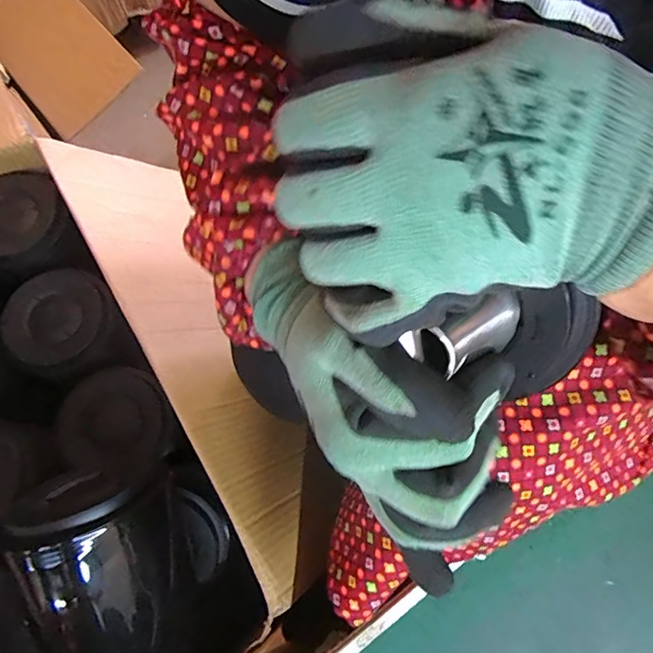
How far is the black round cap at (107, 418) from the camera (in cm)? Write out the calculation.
Edge pixels: (55, 425), (174, 425)
Actual size ~ 12.7 cm
Size in the image = 174 - 55 = 119 px
Focal length ~ 470 px
Distance = focal length * actual size / size in the image = 470 * 12.7 / 119 = 50.2 cm
